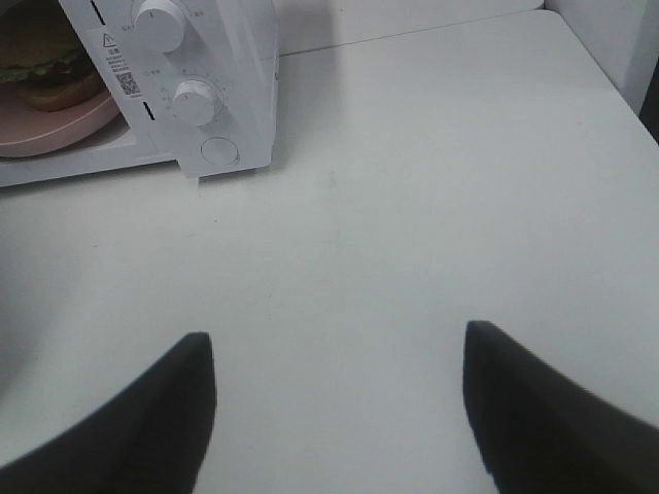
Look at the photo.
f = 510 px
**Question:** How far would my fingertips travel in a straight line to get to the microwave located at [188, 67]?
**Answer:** 37.4cm

